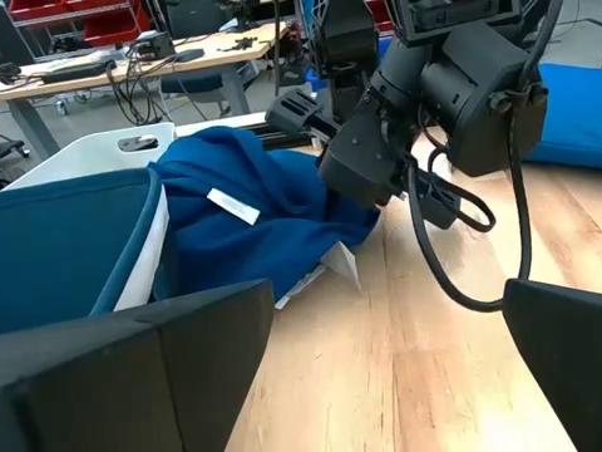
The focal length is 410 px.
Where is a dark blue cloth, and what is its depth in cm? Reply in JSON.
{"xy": [233, 251], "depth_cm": 30.0}
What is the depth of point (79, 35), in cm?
359.8
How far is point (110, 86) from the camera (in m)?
1.694
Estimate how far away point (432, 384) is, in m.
0.253
